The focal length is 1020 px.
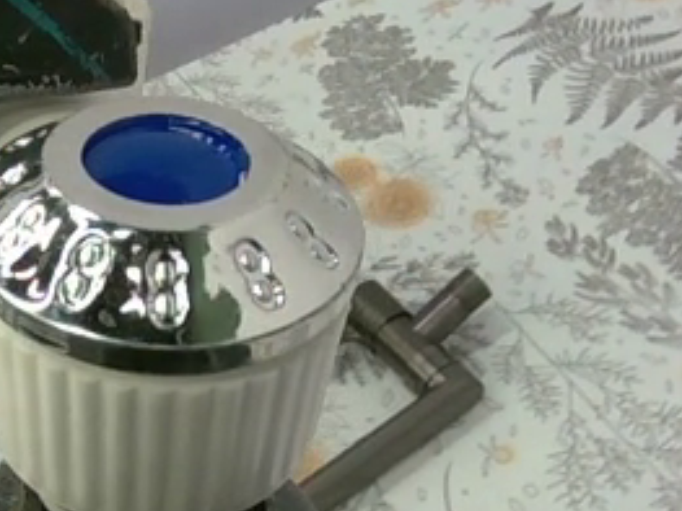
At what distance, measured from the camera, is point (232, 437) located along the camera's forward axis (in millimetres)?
93

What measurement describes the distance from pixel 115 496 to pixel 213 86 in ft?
2.111

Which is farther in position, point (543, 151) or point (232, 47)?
point (232, 47)

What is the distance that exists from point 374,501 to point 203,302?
41.2cm

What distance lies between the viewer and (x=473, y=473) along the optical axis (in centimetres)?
48.5

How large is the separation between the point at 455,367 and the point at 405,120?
0.699 feet

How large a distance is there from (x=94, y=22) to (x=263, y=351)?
0.345 ft

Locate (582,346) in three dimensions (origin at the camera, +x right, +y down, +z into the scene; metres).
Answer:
(0.116, 0.046, 0.523)

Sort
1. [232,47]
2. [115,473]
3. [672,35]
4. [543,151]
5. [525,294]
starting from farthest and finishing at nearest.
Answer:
[232,47]
[672,35]
[543,151]
[525,294]
[115,473]

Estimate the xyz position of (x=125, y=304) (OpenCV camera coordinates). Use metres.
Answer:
(-0.018, 0.004, 0.084)

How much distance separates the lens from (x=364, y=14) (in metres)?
0.744

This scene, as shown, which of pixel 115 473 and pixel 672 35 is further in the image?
pixel 672 35

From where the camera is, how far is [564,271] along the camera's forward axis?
0.557 m

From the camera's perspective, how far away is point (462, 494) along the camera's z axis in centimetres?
47.8

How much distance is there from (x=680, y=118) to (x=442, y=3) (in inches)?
7.60

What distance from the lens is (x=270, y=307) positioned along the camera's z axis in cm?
8.7

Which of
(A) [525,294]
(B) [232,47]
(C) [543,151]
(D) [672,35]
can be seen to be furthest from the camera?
(B) [232,47]

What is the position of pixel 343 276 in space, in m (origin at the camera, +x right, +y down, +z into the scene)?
(0.000, 0.002, 0.093)

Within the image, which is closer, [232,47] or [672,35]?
[672,35]

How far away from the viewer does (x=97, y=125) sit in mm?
100

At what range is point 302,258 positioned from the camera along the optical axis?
9.1 cm

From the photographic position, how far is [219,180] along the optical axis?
3.80 inches
